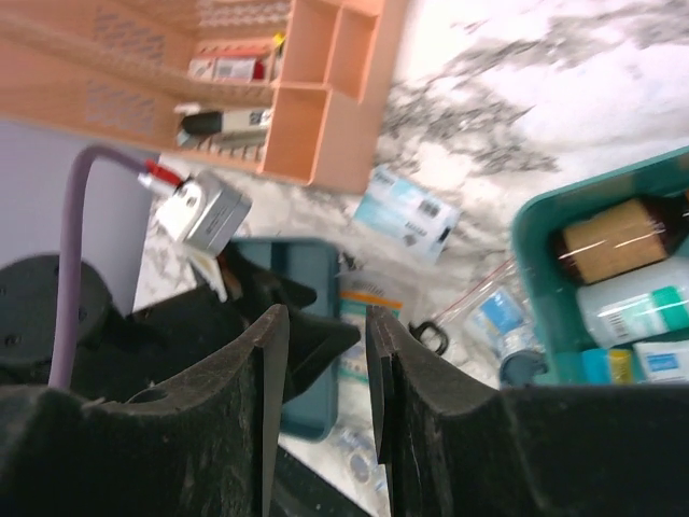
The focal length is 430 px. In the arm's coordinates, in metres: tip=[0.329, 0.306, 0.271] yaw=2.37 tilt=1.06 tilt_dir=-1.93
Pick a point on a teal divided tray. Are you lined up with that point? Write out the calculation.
Teal divided tray: pixel (663, 175)
Going straight down, the gripper lands at: (507, 292)
Gap right in the picture: about 0.105 m
Gap up in the picture: about 0.067 m
Picture right, in the arm's axes = (cos(yaw), sin(yaw)) = (cos(2.37), sin(2.37)) = (-0.717, 0.697)
Picture up, in the arm's axes = (-sin(yaw), cos(yaw)) = (-0.697, -0.717)
Move = gap right * picture right + gap up * picture up = 0.105 * (-0.717, 0.697) + 0.067 * (-0.697, -0.717) = (-0.122, 0.025) m
Target = tip + move = (0.329, 0.306) + (-0.122, 0.025) = (0.207, 0.331) m
Length of the move = sqrt((-0.122)^2 + 0.025^2) = 0.125 m
Lined up (within 0.02 m)? 0.125 >= 0.02, so no
